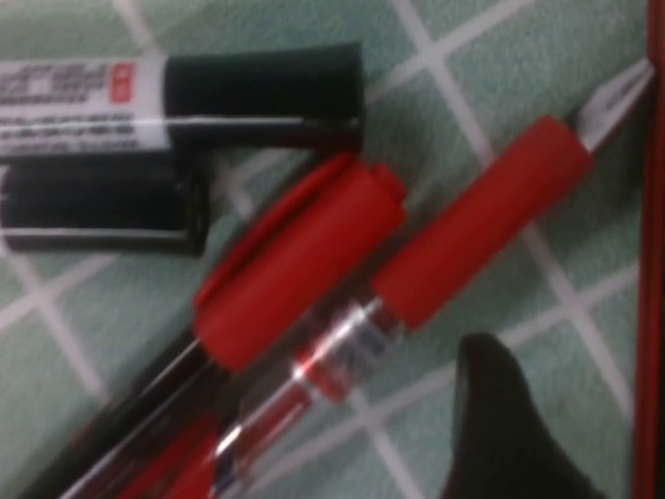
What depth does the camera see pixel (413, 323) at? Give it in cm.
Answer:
12.4 cm
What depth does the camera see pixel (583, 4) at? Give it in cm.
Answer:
12.8 cm
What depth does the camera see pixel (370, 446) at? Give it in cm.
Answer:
13.7 cm
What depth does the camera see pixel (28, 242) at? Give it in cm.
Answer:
12.1 cm
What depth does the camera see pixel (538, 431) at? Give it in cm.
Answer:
7.8 cm
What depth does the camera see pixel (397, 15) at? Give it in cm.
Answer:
13.0 cm
